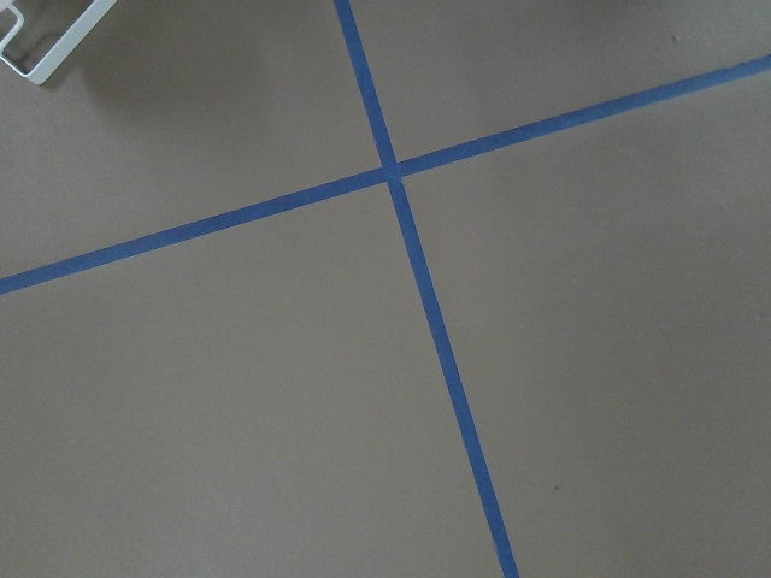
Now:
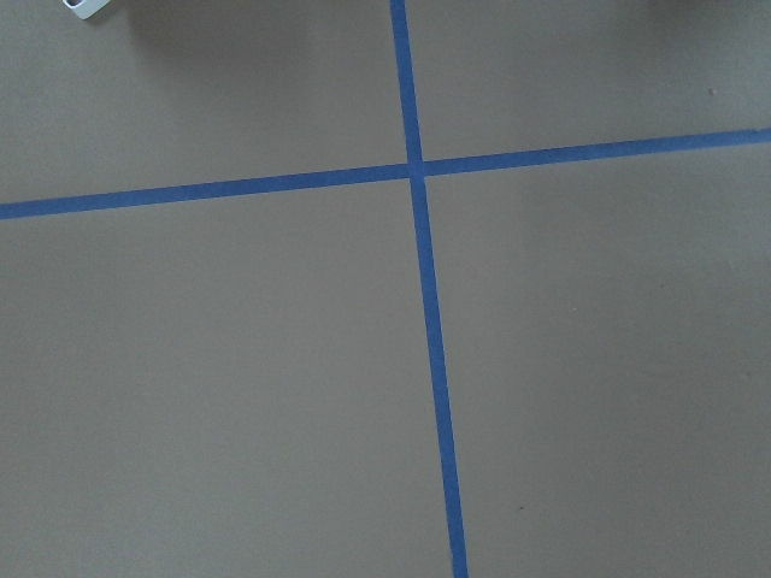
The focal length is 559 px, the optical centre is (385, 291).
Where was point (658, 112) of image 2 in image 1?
[624, 69]
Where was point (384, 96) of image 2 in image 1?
[347, 105]
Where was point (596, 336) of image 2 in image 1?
[601, 304]
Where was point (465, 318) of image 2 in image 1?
[467, 310]
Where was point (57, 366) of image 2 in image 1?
[77, 428]
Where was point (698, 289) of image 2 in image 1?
[695, 239]
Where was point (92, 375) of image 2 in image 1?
[112, 431]
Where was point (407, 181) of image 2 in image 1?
[385, 184]
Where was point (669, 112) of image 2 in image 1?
[635, 67]
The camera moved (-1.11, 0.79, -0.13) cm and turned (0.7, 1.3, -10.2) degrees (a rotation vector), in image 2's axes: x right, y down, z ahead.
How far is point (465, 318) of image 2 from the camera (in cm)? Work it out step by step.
In image 1: (467, 310)
Lens distortion: small
With the camera's turn undone = (467, 310) rotated by (-0.7, -1.3, 10.2) degrees = (449, 330)
Disparity in x = 449 - 465 = -16 px
Pixels from centre = 449 - 385 = 64 px
Depth = (focal length * move right - pixels from centre * move ahead) / disparity = (559 * (-1.11) - 64 * (-0.13)) / (-16) = (-620.49 - (-8.32)) / (-16) = -612.17 / (-16) = 38.3 cm
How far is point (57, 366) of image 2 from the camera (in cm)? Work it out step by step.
In image 1: (77, 428)
Lens distortion: small
With the camera's turn undone = (77, 428) rotated by (-0.7, -1.3, 10.2) degrees = (39, 378)
Disparity in x = 39 - 57 = -18 px
Pixels from centre = 39 - 385 = -346 px
Depth = (focal length * move right - pixels from centre * move ahead) / disparity = (559 * (-1.11) - (-346) * (-0.13)) / (-18) = (-620.49 - 44.98) / (-18) = -665.47 / (-18) = 37.0 cm
